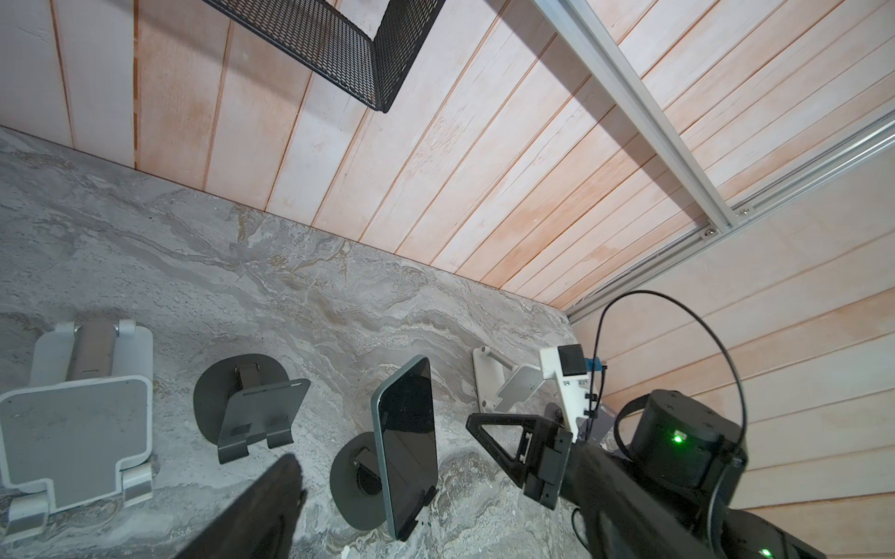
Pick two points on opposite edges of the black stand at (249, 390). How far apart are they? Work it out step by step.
Physical size ~ 8.7 cm
Edge pixels: (239, 355), (264, 438)
Apparent size = sqrt((264 - 239)**2 + (438 - 355)**2) = 87 px
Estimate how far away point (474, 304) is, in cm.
61.0
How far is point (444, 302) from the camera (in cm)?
56.1
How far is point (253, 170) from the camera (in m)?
0.40
